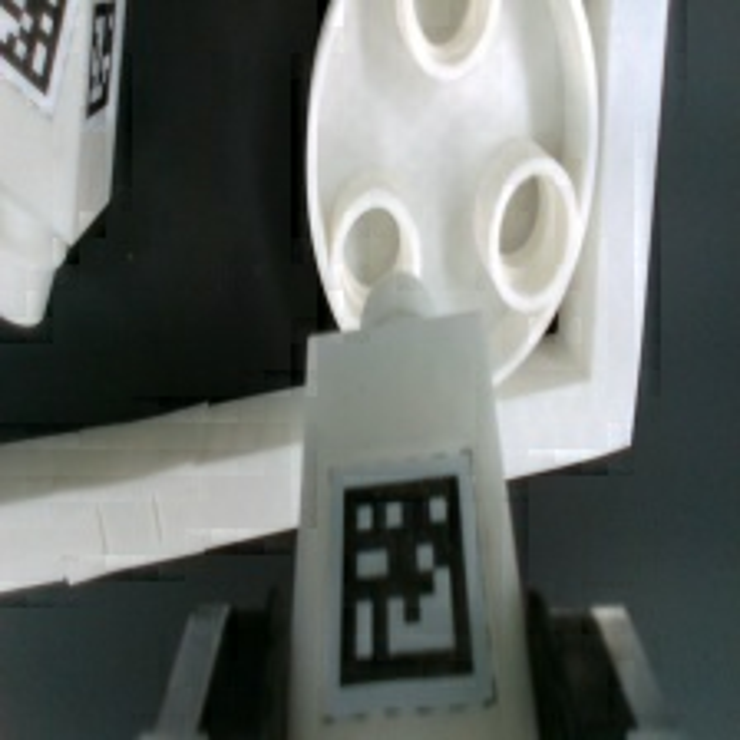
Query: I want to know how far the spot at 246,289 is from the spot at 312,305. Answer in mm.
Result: 27 mm
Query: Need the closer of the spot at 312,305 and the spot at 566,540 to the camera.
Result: the spot at 312,305
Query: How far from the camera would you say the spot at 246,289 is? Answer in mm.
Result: 211 mm
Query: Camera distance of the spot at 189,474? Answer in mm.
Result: 193 mm
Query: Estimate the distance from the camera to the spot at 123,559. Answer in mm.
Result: 197 mm
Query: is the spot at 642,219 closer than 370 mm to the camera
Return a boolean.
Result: true
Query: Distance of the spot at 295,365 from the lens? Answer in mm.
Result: 220 mm
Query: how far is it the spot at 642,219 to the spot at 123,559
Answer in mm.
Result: 204 mm
